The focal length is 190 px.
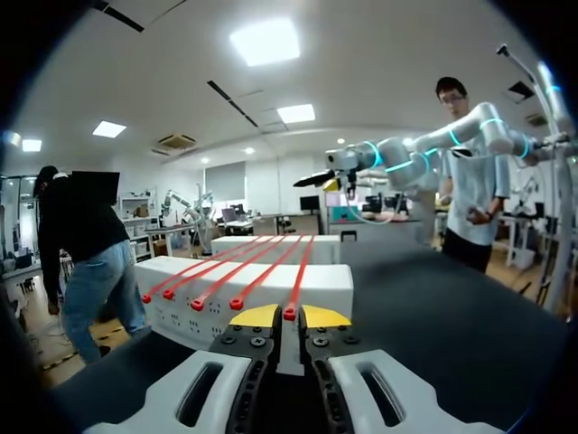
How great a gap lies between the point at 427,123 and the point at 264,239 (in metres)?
4.569

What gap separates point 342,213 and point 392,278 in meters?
1.679

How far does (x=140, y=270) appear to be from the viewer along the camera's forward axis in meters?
0.192

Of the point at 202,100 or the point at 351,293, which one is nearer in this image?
the point at 351,293

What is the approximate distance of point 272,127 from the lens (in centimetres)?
358.1

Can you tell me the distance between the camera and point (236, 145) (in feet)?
13.507

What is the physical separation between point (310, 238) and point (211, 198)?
3490mm

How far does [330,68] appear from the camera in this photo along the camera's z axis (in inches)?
69.13

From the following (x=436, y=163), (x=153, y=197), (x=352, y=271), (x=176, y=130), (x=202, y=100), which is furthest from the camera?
(x=153, y=197)

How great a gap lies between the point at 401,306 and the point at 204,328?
0.988ft

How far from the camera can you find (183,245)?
4.821 metres

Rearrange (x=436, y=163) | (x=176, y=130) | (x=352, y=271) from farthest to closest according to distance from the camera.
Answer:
(x=176, y=130) → (x=436, y=163) → (x=352, y=271)

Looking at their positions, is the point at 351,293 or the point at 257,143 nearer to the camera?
the point at 351,293

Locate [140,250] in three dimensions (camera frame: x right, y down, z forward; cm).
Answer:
(-356.9, 61.6, 339.6)

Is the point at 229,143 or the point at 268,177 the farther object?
the point at 268,177

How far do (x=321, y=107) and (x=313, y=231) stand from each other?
3117 millimetres

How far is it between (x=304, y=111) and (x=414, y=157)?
289.1 centimetres

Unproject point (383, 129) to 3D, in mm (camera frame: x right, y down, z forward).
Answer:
(1957, -2038, 3468)

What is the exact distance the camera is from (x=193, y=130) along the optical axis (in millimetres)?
3090

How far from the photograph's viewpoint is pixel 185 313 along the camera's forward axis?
178 mm

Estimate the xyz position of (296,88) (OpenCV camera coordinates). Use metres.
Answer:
(0.049, -1.928, 2.233)

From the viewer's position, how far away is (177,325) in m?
0.186

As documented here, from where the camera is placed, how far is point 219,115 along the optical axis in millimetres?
2743
